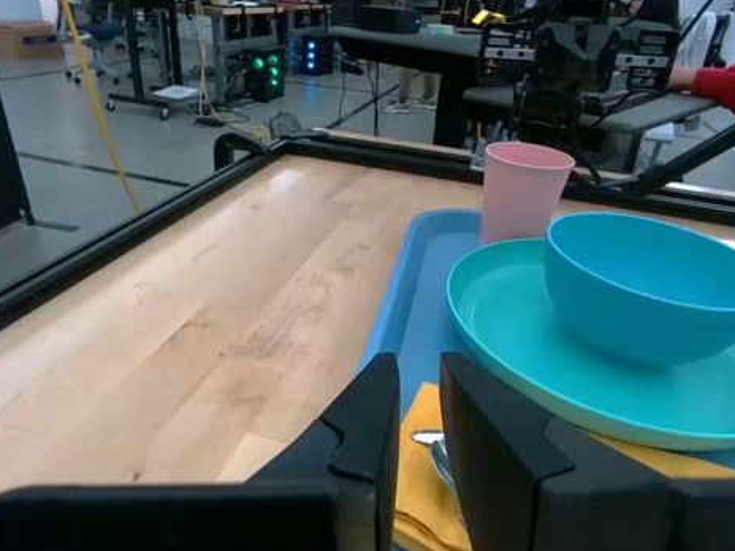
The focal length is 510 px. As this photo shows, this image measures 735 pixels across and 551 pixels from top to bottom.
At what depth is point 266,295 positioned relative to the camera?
44.7 cm

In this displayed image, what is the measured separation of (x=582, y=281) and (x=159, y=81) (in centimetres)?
570.9

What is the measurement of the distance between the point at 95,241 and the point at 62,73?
20.376 ft

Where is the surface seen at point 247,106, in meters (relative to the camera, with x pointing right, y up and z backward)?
(-1.232, 1.733, -5.275)

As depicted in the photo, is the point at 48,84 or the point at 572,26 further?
the point at 48,84

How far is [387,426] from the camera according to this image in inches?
2.88

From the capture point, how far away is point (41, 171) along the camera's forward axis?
3255 mm

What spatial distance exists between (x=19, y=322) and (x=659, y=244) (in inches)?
19.75

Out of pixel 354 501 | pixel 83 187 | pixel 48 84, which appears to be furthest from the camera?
pixel 48 84

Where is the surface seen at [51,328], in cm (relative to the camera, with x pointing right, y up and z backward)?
(-23.8, -4.0, -38.2)

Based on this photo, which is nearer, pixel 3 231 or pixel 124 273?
pixel 124 273

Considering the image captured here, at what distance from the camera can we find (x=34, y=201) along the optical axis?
2851 mm

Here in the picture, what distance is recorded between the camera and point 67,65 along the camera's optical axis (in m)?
5.534

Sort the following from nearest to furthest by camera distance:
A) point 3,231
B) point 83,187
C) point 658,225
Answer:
point 658,225
point 3,231
point 83,187

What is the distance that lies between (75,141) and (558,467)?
175.65 inches

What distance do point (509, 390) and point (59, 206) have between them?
129.35 inches

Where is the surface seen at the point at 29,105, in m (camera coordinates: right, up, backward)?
(-3.044, 1.531, -4.569)

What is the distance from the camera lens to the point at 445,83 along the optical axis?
3.937ft

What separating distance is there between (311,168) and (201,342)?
17.40 inches

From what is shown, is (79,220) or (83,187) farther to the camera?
(83,187)

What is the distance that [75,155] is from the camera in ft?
11.559

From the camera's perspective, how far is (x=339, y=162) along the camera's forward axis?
803mm

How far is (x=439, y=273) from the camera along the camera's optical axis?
1.632 ft
